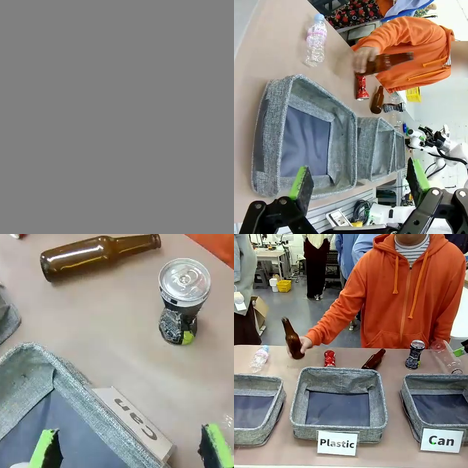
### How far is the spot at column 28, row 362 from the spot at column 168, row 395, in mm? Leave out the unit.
191

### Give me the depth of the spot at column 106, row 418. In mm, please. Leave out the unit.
272

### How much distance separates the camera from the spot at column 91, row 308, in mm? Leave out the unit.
409

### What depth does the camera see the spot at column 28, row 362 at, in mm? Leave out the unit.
339

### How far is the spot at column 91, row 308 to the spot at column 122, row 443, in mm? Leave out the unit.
207

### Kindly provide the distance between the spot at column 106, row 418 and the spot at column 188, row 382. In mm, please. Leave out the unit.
136

